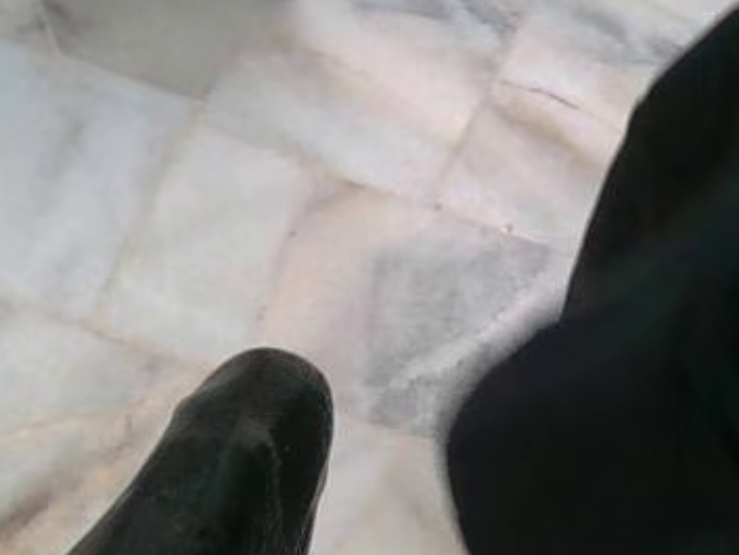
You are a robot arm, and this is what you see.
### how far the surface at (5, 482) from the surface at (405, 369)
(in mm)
About 339 mm.

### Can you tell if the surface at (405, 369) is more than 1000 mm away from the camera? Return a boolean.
False

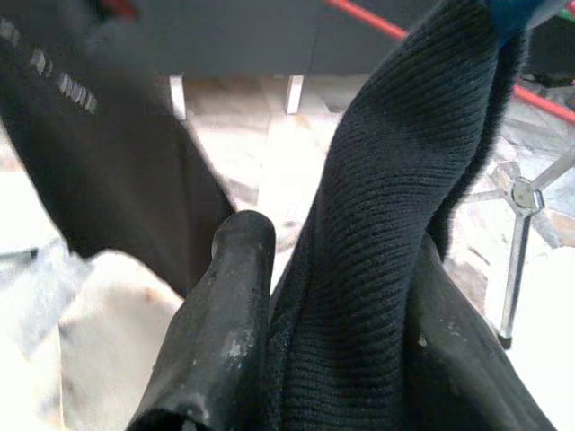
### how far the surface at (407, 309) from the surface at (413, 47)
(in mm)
About 47 mm.

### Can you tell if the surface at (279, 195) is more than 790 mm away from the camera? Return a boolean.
True

